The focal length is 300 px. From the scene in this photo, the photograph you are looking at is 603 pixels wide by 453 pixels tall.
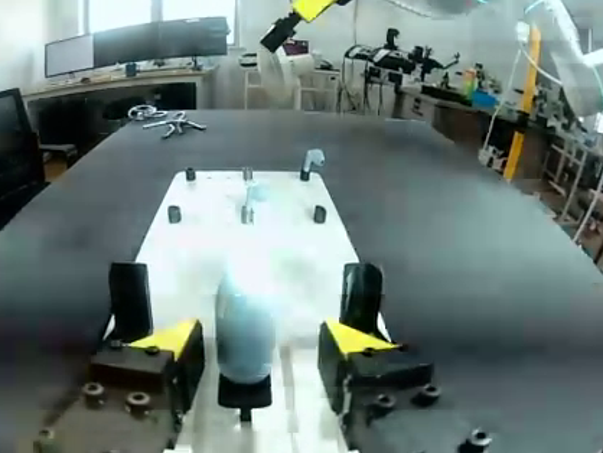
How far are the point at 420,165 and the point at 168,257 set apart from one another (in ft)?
1.222

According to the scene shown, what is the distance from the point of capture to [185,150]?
39.7 cm

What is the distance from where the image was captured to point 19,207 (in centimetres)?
79.1

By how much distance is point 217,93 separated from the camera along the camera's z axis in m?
2.321

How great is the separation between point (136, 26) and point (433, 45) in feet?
8.550

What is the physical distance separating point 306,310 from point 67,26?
10.837 ft

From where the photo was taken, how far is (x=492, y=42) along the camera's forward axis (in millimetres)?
2220

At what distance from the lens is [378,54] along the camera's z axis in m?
1.526

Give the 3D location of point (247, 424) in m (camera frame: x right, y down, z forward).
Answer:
(-0.020, 0.087, 0.110)

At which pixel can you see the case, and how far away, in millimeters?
(247, 323), 97 millimeters

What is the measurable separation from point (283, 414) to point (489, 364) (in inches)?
5.10

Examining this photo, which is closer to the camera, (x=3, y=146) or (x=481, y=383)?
(x=481, y=383)

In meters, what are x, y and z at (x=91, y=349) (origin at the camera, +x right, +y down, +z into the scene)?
(-0.115, 0.073, 0.131)

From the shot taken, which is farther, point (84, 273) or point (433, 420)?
point (84, 273)

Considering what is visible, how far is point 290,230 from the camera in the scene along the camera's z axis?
241mm

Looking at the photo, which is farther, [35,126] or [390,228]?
[35,126]

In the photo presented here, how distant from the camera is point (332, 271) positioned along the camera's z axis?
0.204 meters

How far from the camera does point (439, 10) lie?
13.10 inches
